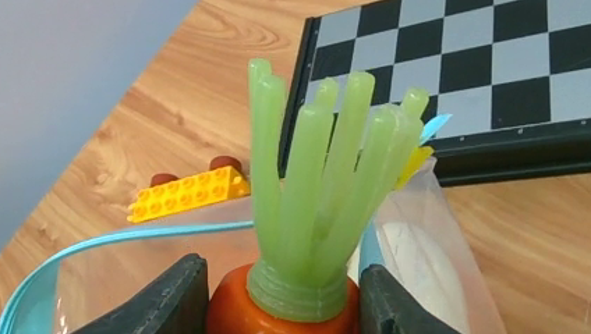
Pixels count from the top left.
**Question:** Guess how far the spot at pixel <27, 61> is from the lens. [centimeters]
**Answer:** 63.9 cm.

**Question:** Guess how far the spot at pixel <435, 148> is from the lens. [centimeters]
**Answer:** 38.3 cm.

**Question:** Guess how far the spot at pixel <450, 109> is from the lens. [centimeters]
**Answer:** 39.4 cm.

**Question:** Guess how far the spot at pixel <198, 21> is from the lens. [centimeters]
**Answer:** 67.3 cm.

